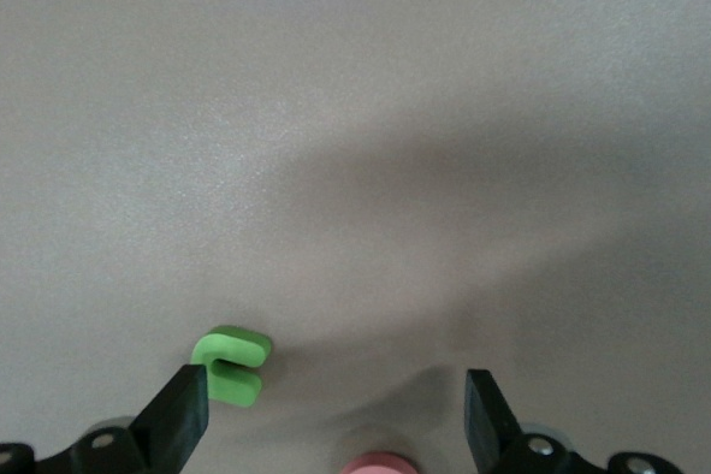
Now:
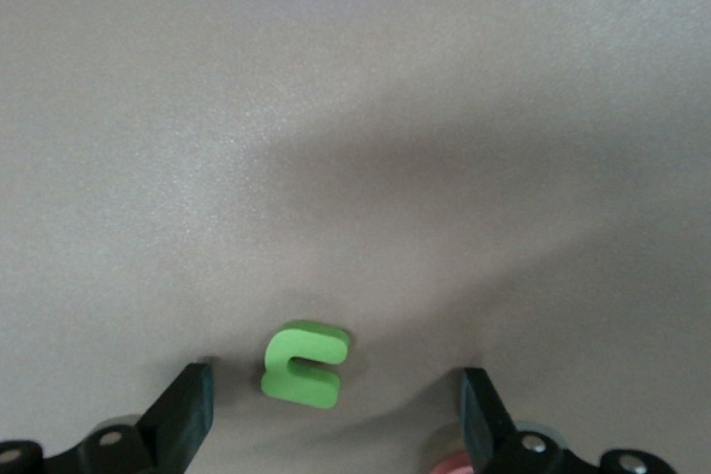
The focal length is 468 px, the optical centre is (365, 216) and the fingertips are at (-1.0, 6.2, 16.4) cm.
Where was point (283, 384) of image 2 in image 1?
[207, 383]
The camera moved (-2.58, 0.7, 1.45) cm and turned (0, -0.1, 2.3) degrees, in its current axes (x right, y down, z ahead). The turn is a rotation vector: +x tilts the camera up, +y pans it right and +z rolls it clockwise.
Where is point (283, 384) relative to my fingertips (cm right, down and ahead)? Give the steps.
Match in image 1: (207, 383)
Lens distortion: small
Corrected for the turn = (207, 383) rotated by (0, 0.1, -2.3) degrees = (215, 389)
Disparity in x = 215 - 283 = -68 px
Pixels from centre = 215 - 365 = -150 px
Depth = (focal length × move right - pixels from centre × move ahead) / disparity = (468 × (-2.58) - (-150) × 1.45) / (-68) = (-1207.44 - (-217.5)) / (-68) = -989.94 / (-68) = 14.6 cm
Right of the camera = (x - centre x) × depth / focal length = (283 - 365) × 14.6 / 468 = -2.6 cm
Down from the camera = (y - centre y) × depth / focal length = (384 - 216) × 14.6 / 468 = 5.2 cm
From the fingertips = (right, down, depth) - fingertips = (-2.6, 5.2, 14.6) - (-1.0, 6.2, 16.4) = (-1.6, -1.0, -1.8) cm
Between the fingers? maybe
